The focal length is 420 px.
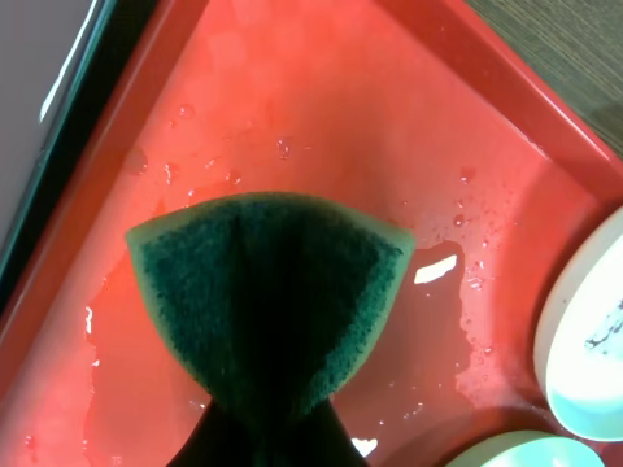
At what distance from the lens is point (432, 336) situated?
0.225 metres

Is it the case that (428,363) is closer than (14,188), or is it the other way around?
(14,188)

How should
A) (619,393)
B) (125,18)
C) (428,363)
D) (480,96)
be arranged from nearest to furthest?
(125,18) < (480,96) < (428,363) < (619,393)

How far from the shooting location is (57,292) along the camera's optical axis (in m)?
0.149

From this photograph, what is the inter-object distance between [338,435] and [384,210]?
5.44 inches

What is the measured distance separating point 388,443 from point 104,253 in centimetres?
18.2

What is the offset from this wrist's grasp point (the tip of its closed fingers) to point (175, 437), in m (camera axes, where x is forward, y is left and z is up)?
(0.090, 0.052, -0.059)

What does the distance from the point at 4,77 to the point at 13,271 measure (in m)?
0.066

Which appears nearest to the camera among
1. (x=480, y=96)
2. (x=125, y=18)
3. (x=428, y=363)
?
(x=125, y=18)

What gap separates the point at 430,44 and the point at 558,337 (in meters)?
0.173

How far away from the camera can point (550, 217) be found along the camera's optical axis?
0.764ft

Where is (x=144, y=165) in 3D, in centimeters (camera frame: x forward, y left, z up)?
(14.9, 6.1, 2.5)

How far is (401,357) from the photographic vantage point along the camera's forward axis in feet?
0.725

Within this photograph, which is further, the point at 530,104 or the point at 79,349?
the point at 530,104

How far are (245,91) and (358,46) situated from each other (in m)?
0.049

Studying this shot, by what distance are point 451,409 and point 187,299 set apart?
0.220 metres

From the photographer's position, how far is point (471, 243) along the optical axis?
21.7 centimetres

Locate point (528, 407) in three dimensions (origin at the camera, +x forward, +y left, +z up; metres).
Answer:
(0.273, -0.135, -0.109)

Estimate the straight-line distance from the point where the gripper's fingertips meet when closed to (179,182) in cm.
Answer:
9.0

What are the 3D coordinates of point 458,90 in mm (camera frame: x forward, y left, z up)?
(191, -64, 63)

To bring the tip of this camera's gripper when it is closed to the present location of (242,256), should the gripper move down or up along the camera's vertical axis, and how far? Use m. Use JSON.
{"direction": "up", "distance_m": 0.030}

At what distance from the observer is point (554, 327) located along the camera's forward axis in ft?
0.763

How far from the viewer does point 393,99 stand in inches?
7.09

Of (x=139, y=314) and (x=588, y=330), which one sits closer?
(x=139, y=314)

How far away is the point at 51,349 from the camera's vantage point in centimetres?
15.4

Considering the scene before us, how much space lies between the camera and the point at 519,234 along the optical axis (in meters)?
0.228

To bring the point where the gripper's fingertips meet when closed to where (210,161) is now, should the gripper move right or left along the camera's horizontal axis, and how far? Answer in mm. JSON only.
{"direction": "left", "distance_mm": 29}
